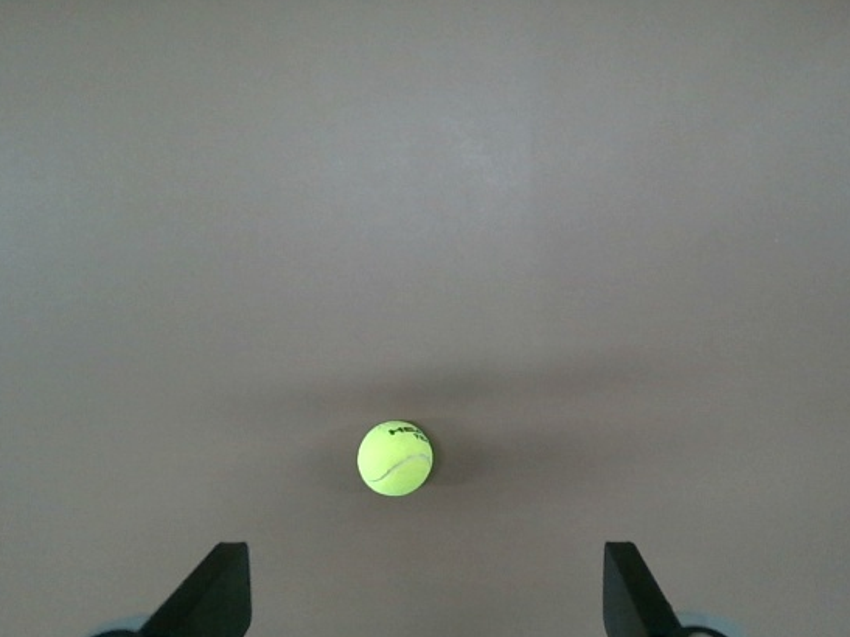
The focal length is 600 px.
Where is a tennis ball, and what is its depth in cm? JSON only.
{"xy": [393, 454], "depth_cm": 53.6}
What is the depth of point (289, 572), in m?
0.594
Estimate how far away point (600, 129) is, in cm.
53.7
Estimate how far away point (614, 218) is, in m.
0.548
